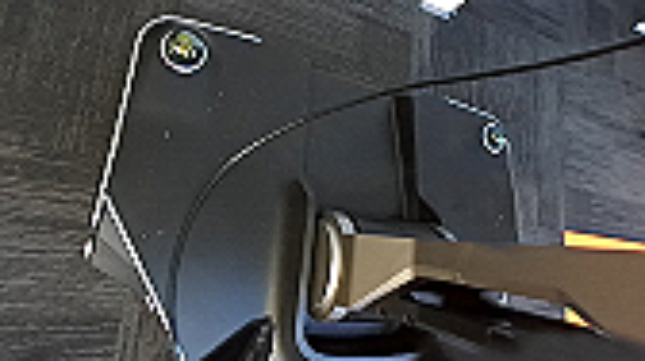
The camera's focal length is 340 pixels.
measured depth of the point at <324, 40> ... 838 millimeters
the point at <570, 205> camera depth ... 1146 millimeters
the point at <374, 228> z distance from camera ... 397 millimeters
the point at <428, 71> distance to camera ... 965 millimeters
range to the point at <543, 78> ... 1149 millimeters
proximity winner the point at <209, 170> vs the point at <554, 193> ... the point at <209, 170>
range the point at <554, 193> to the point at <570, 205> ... 83 millimeters
